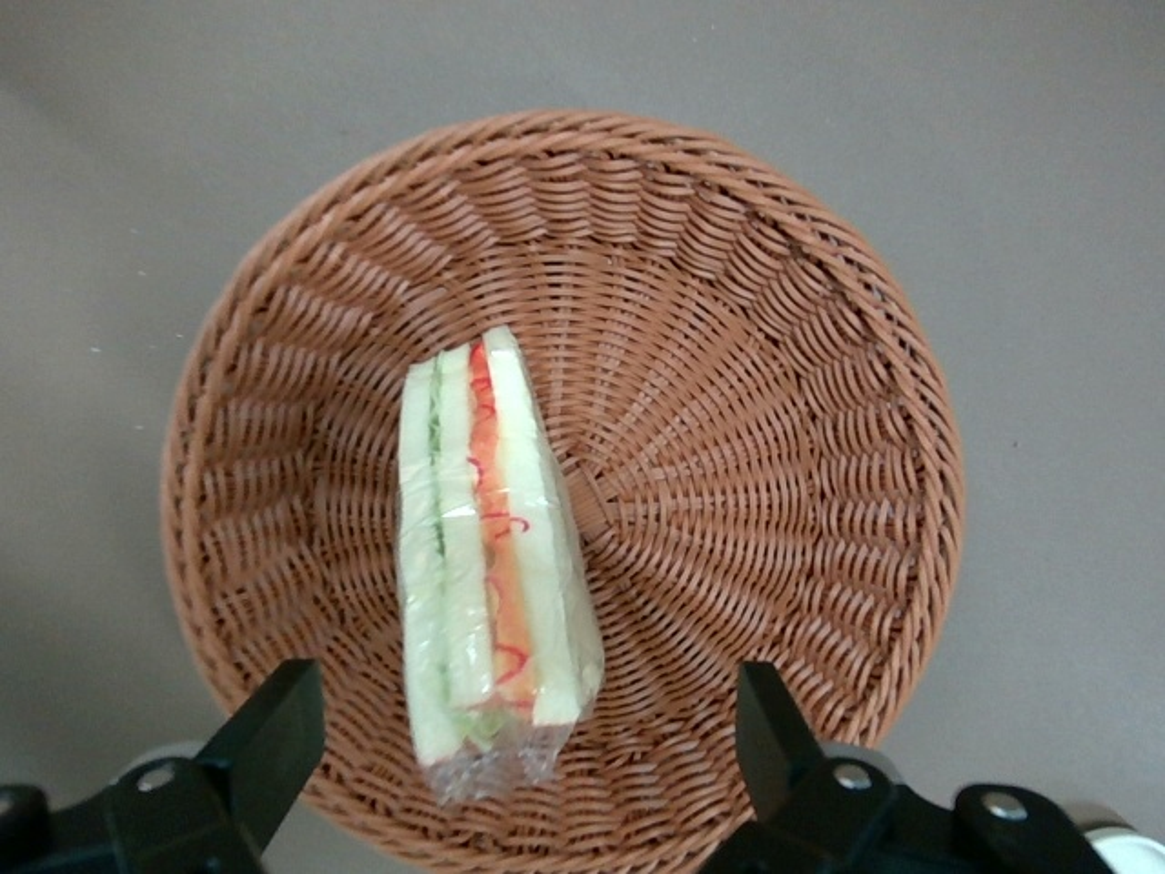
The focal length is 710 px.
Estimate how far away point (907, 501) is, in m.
0.267
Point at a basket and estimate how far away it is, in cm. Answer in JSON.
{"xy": [765, 456], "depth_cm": 29.5}
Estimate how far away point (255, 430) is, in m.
0.268
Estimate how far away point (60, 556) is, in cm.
30.8
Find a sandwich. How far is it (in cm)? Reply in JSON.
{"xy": [483, 547], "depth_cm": 21.5}
